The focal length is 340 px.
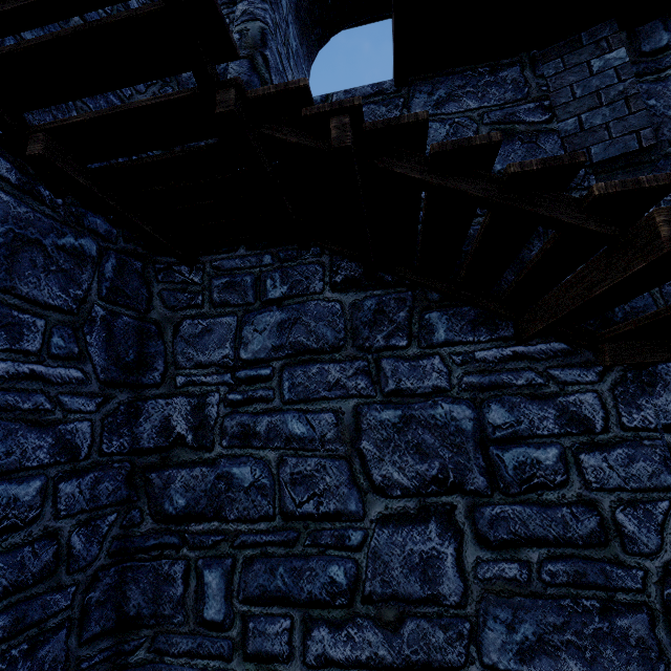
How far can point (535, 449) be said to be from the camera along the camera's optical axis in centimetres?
279

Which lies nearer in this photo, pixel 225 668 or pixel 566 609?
pixel 566 609

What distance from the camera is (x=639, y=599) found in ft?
8.07

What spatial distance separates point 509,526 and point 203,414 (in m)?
2.92

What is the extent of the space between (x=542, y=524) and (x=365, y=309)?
2317 mm

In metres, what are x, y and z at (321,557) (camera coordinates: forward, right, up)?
(2.91, -0.12, -1.92)

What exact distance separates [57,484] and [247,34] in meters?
5.24

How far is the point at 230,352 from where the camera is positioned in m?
3.51

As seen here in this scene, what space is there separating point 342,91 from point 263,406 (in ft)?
12.3

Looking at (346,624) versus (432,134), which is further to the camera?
(432,134)

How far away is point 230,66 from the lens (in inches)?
161

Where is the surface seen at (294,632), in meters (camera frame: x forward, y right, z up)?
(2.82, -0.35, -2.50)

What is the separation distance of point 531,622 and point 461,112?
4.72 m

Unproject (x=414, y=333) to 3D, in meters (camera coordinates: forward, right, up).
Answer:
(3.20, 0.75, 0.01)

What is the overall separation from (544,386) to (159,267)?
410cm

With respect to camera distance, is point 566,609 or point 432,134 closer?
point 566,609

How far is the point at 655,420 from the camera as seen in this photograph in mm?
2684

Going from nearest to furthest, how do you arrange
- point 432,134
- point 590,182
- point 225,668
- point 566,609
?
point 566,609
point 225,668
point 590,182
point 432,134

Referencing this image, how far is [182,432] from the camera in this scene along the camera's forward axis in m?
3.40

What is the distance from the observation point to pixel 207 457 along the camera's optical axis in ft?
10.8

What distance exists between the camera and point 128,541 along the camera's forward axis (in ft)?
10.3

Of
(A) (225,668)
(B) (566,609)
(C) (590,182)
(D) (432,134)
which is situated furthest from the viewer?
(D) (432,134)

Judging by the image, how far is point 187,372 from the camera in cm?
355
